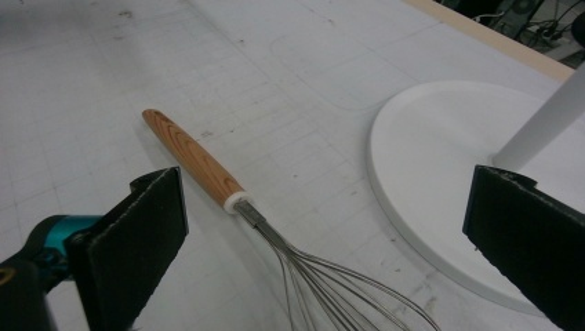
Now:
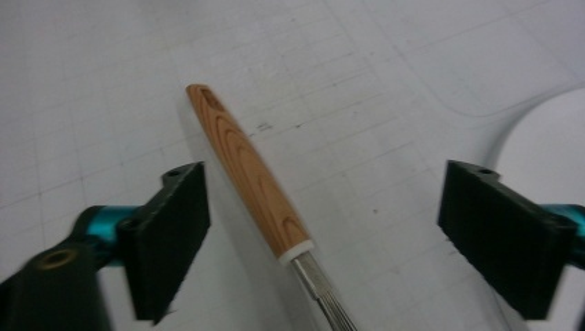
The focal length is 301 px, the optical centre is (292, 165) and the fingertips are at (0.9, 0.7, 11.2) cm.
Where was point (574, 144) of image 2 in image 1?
[418, 117]
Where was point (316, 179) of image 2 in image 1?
[249, 162]
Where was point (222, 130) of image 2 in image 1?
[173, 133]
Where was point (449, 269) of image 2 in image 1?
[353, 203]
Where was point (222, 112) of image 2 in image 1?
[172, 124]
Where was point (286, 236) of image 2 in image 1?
[227, 189]
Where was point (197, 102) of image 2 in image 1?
[152, 120]
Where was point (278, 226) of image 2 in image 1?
[221, 183]
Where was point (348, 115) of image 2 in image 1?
[268, 119]
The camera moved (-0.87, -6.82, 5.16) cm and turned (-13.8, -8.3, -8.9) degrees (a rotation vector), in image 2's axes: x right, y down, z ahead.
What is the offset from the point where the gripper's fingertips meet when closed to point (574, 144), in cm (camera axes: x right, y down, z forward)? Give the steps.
Match in image 1: (418, 117)
Lens distortion: small
Without the rotation = (418, 117) rotated by (13.8, 8.3, 8.9) degrees = (497, 59)
Disparity in y = 59 − 144 = -85 px
Pixels from centre = 59 − 165 = -106 px
Depth = (focal length × move down − pixels from centre × move ahead) ÷ disparity = (301 × (-6.82) − (-106) × 5.16) ÷ (-85) = (-2052.82 − (-546.96)) ÷ (-85) = -1505.86 ÷ (-85) = 17.7 cm
Right of the camera ≈ 16.8 cm
Down from the camera ≈ -1.2 cm
Offset = (right, down, depth) − fingertips = (16.8, -1.2, 17.7) − (0.9, 0.7, 11.2) = (15.9, -1.9, 6.5) cm
Would the fingertips close on that exact spot? no
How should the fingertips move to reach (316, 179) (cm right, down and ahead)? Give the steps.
Match in image 1: (249, 162)
Lens distortion: small
Without the rotation = (249, 162) rotated by (13.8, 8.3, 8.9) degrees = (299, 85)
Disparity in y = 85 − 179 = -94 px
Pixels from centre = 85 − 165 = -80 px
Depth = (focal length × move down − pixels from centre × move ahead) ÷ disparity = (301 × (-6.82) − (-80) × 5.16) ÷ (-94) = (-2052.82 − (-412.8)) ÷ (-94) = -1640.02 ÷ (-94) = 17.4 cm
Right of the camera = (x − centre x) × depth ÷ focal length = (316 − 292) × 17.4 ÷ 301 = 1.4 cm
Down from the camera = (y − centre y) × depth ÷ focal length = (179 − 165) × 17.4 ÷ 301 = 0.8 cm
Offset = (right, down, depth) − fingertips = (1.4, 0.8, 17.4) − (0.9, 0.7, 11.2) = (0.5, 0.1, 6.2) cm
Would the fingertips close on that exact spot? no
